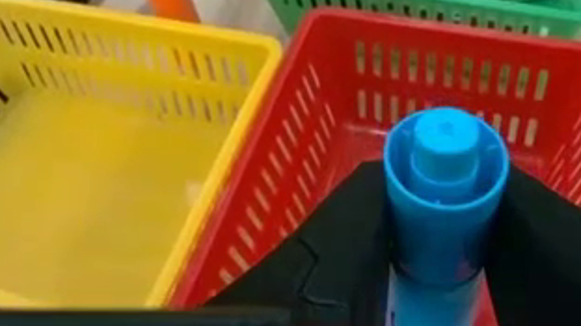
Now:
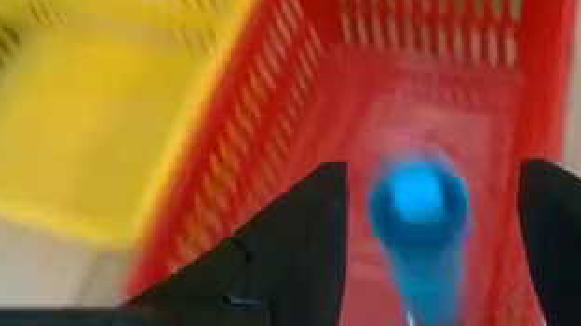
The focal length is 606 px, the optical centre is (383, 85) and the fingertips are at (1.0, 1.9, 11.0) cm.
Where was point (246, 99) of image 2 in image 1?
[264, 172]
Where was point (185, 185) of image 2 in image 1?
[204, 257]
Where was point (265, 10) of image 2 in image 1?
[286, 79]
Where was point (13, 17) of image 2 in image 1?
[4, 76]
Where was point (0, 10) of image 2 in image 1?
out of view
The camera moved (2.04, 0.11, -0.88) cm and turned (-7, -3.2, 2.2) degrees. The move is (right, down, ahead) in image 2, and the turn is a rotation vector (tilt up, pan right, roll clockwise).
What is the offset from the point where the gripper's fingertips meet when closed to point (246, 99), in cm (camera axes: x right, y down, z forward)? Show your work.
Match in image 1: (264, 172)
Lens distortion: small
Without the rotation = (264, 172) rotated by (7, 3.2, -2.2) degrees = (302, 101)
Shift in x = 302 - 246 = 56 px
Pixels from centre = 302 - 383 = -81 px
Depth = (focal length * move right - pixels from centre * move ahead) / shift = (606 * 2.04 - (-81) * (-0.88)) / 56 = (1236.24 - 71.28) / 56 = 1164.96 / 56 = 20.8 cm
Right of the camera = (x - centre x) * depth / focal length = (246 - 383) * 20.8 / 606 = -4.7 cm
Down from the camera = (y - centre y) * depth / focal length = (99 - 85) * 20.8 / 606 = 0.5 cm
From the fingertips = (right, down, depth) - fingertips = (-4.7, 0.5, 20.8) - (1.0, 1.9, 11.0) = (-5.7, -1.4, 9.8) cm
Is that point where the fingertips would close? no
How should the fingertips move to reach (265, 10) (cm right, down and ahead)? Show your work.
Match in image 1: (286, 79)
Lens distortion: small
Without the rotation = (286, 79) rotated by (7, 3.2, -2.2) degrees = (318, 8)
Shift in x = 318 - 265 = 53 px
Pixels from centre = 318 - 383 = -65 px
Depth = (focal length * move right - pixels from centre * move ahead) / shift = (606 * 2.04 - (-65) * (-0.88)) / 53 = (1236.24 - 57.2) / 53 = 1179.04 / 53 = 22.2 cm
Right of the camera = (x - centre x) * depth / focal length = (265 - 383) * 22.2 / 606 = -4.3 cm
Down from the camera = (y - centre y) * depth / focal length = (10 - 85) * 22.2 / 606 = -2.7 cm
From the fingertips = (right, down, depth) - fingertips = (-4.3, -2.7, 22.2) - (1.0, 1.9, 11.0) = (-5.3, -4.6, 11.2) cm
Is that point where the fingertips would close? no
